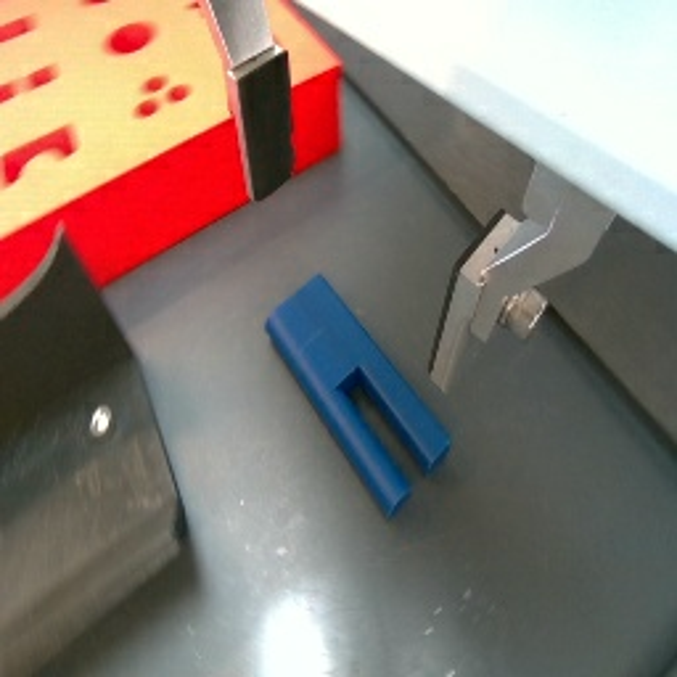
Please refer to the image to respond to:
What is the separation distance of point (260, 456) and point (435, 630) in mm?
97

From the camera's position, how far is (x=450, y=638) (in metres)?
0.166

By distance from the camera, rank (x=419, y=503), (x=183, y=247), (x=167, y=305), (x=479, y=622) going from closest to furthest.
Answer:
(x=479, y=622) < (x=419, y=503) < (x=167, y=305) < (x=183, y=247)

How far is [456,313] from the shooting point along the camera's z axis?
0.115 m

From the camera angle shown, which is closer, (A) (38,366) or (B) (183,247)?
(A) (38,366)

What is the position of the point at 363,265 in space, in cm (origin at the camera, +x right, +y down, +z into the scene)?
(2.0, -3.4, 25.4)

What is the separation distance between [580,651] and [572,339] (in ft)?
0.380

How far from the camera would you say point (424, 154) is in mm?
283

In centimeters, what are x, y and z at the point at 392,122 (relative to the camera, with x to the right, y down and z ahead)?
(4.6, -11.9, 30.3)

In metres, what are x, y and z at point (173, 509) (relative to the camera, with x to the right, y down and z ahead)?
(-0.068, 0.055, 0.177)

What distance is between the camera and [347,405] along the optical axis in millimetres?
198

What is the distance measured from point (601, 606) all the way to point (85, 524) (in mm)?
224

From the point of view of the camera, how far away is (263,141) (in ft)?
0.459

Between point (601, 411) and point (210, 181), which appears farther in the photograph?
point (210, 181)

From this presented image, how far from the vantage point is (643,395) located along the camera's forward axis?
196 mm

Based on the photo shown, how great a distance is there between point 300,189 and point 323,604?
0.656 feet

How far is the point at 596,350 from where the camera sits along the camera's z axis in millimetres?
210

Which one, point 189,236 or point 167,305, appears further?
point 189,236

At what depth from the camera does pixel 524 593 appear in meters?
0.172

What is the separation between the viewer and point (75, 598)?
15.0cm

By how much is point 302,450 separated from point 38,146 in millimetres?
212

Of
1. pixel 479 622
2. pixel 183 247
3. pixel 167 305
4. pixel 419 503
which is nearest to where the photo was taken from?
pixel 479 622

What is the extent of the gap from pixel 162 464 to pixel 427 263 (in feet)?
0.559
